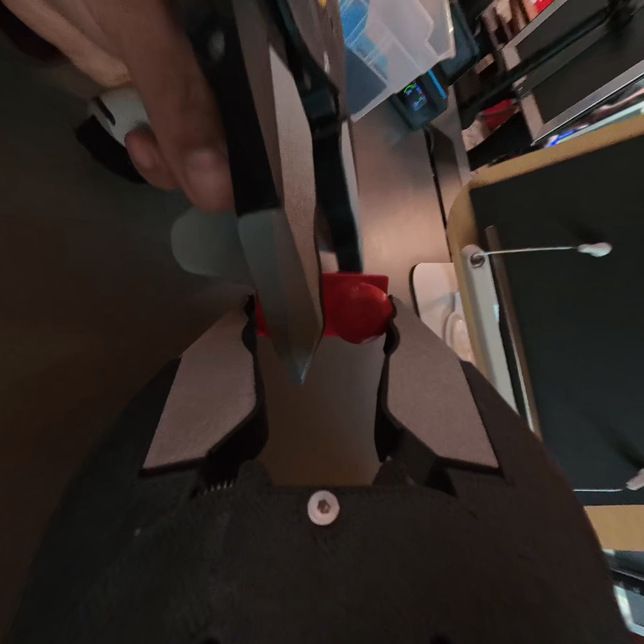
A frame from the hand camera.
the black panel at pixel (564,331) further than 0.1 meters from cam

Yes.

Find the distance between the red block at pixel (352,310) and the camera. Measure in m.

About 0.114 meters.

For this image, determine the depth of the dark table at pixel (390,223). Measure in m.

About 0.318 meters.

